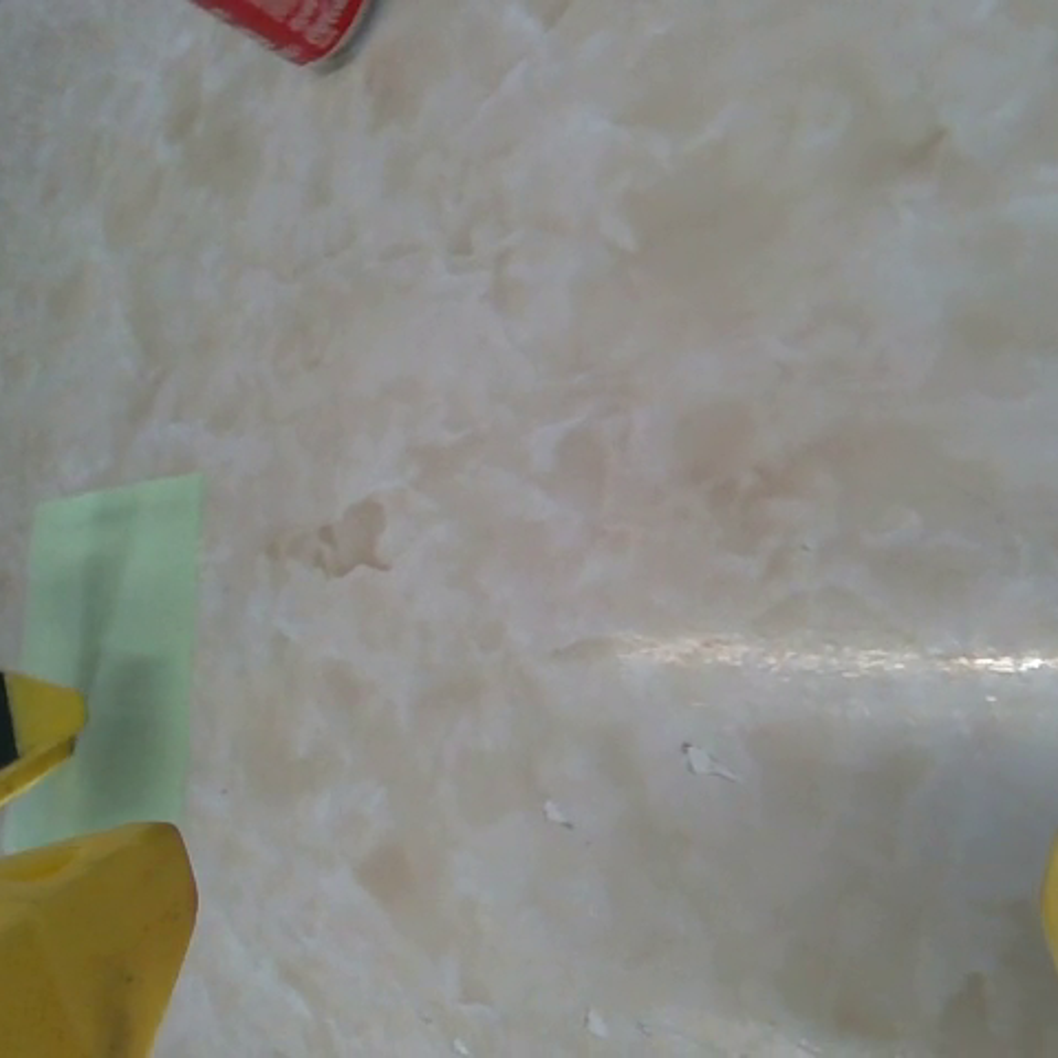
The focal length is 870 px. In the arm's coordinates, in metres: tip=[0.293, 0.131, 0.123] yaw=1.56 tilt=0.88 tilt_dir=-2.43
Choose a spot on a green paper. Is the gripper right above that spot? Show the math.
Green paper: at (111, 611)
Where the gripper would land: (952, 775)
Offset right in the picture ≈ -0.401 m
Offset up in the picture ≈ 0.056 m
Picture right, in the arm's axes = (cos(yaw), sin(yaw)) = (cos(1.56), sin(1.56)) = (0.011, 1.000)
Picture up, in the arm's axes = (-sin(yaw), cos(yaw)) = (-1.000, 0.011)
Move = offset right × picture right + offset up × picture up = -0.401 × (0.011, 1.000) + 0.056 × (-1.000, 0.011) = (-0.060, -0.400) m
Goal = tip + move = (0.293, 0.131) + (-0.060, -0.400) = (0.233, -0.269) m
Length of the move = √((-0.060)² + (-0.400)²) = 0.404 m
Lined up (within 0.02 m)? 0.404 ≥ 0.02, so no
